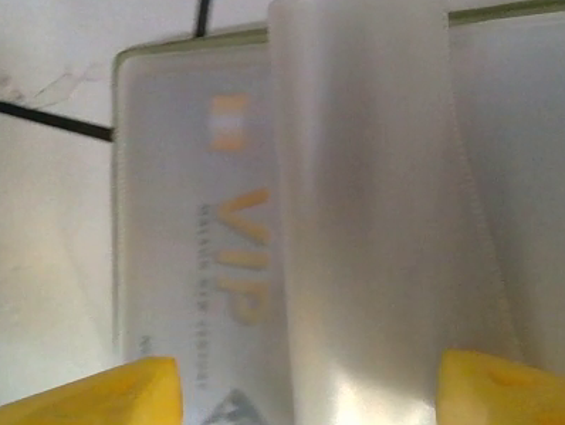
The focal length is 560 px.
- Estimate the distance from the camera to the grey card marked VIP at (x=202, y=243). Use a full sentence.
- From the lens, the grey card marked VIP at (x=202, y=243) is about 11.7 centimetres away.
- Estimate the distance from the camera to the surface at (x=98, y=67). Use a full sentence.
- From the lens, the surface at (x=98, y=67) is about 14.4 centimetres away.
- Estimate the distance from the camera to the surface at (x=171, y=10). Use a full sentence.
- From the lens, the surface at (x=171, y=10) is about 13.0 centimetres away.
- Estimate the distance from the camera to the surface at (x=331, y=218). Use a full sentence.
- From the lens, the surface at (x=331, y=218) is about 9.9 centimetres away.
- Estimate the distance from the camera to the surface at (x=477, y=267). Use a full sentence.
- From the lens, the surface at (x=477, y=267) is about 9.7 centimetres away.
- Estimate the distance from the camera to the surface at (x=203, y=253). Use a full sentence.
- From the lens, the surface at (x=203, y=253) is about 11.7 centimetres away.
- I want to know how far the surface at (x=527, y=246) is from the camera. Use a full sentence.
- The picture puts the surface at (x=527, y=246) at a depth of 9.2 centimetres.
